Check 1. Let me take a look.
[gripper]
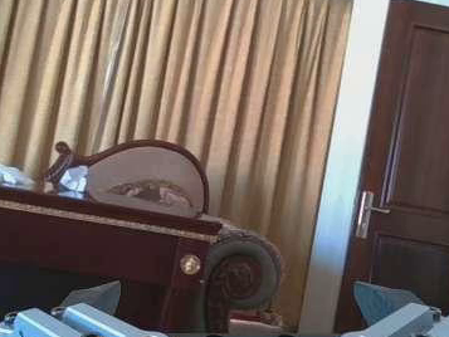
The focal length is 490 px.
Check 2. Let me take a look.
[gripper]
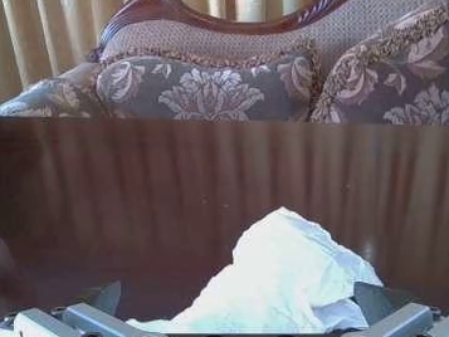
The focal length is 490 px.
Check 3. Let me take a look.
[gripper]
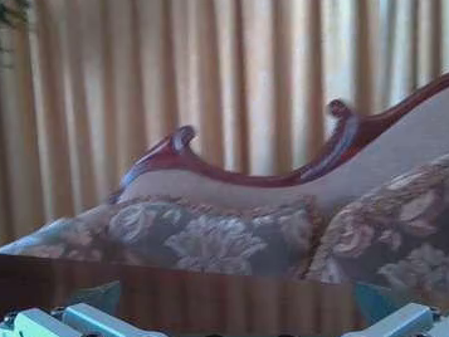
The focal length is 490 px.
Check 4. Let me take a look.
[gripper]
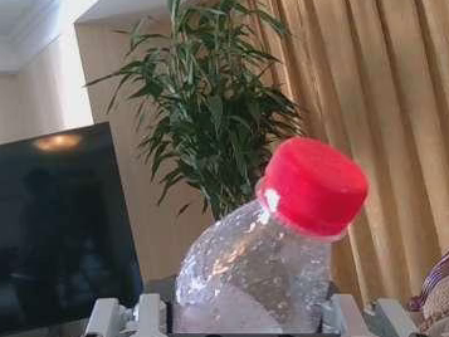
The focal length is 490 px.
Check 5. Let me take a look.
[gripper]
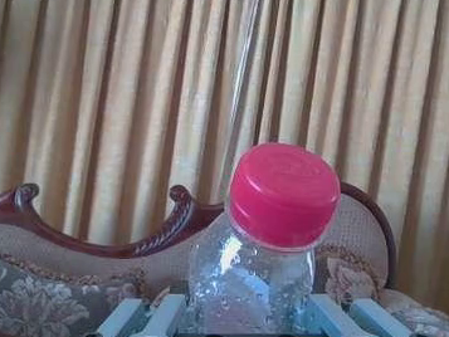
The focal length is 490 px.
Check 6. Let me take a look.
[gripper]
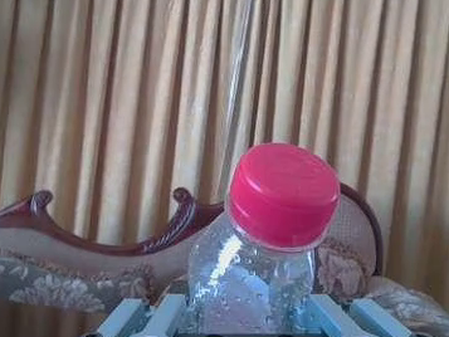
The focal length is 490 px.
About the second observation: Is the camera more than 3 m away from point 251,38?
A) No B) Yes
A

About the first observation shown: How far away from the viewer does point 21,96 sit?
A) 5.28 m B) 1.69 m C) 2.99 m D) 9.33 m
C

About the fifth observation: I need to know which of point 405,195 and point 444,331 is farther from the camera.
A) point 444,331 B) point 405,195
B

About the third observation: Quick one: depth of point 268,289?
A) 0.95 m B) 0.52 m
B

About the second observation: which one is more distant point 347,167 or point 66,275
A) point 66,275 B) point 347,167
B

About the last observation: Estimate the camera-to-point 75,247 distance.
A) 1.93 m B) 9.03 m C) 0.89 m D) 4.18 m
A

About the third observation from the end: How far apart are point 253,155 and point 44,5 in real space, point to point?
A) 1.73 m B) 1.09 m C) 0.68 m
A

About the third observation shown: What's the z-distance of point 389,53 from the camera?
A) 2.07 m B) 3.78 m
A

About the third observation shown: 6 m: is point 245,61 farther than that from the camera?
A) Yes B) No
B

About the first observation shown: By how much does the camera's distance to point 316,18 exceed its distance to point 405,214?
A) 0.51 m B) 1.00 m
B

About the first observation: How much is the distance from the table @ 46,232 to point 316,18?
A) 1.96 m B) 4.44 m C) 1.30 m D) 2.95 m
D

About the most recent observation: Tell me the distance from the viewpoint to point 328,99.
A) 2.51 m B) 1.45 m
A

